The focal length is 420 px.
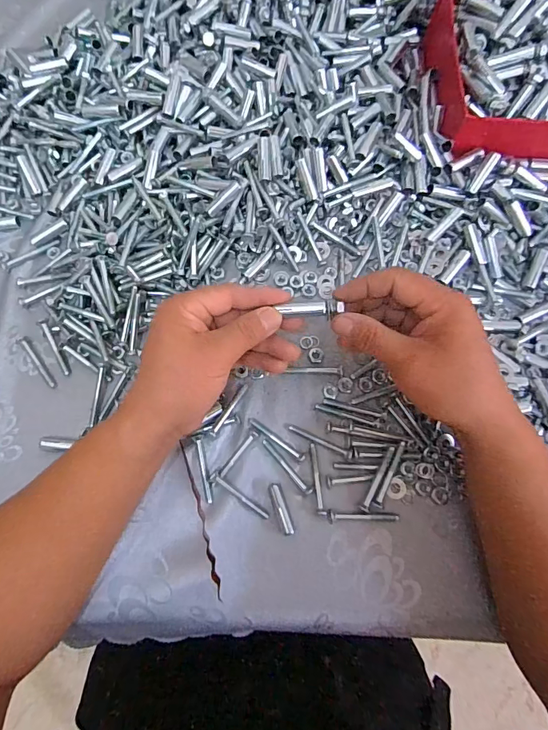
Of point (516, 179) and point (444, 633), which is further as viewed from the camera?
point (516, 179)

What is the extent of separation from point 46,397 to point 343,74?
44.9cm

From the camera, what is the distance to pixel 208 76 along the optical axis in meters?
0.418

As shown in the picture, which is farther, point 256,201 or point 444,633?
point 256,201

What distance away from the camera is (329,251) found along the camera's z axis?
1.345ft

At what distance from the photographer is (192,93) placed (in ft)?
1.364

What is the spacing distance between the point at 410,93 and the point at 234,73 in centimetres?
18.5

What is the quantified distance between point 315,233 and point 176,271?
0.140m

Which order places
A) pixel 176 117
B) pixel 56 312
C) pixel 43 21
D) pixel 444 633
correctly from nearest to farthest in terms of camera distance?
pixel 444 633 → pixel 56 312 → pixel 176 117 → pixel 43 21

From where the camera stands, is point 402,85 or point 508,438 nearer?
point 508,438

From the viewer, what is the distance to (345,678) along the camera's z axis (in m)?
0.471

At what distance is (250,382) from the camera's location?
375mm

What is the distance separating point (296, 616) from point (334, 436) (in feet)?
0.457

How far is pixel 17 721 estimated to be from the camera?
911mm

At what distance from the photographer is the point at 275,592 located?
13.25 inches

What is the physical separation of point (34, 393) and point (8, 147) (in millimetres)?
268

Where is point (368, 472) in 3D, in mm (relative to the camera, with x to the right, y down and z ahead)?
(77, 88, 357)

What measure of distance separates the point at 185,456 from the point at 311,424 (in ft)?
0.361

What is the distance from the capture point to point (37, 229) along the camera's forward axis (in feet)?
1.318

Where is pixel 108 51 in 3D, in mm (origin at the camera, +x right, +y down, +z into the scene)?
(-180, -339, 428)

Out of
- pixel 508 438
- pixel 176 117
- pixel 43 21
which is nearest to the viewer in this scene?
pixel 508 438

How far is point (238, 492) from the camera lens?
348 millimetres

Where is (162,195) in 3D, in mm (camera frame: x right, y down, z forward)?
(-108, -163, 389)
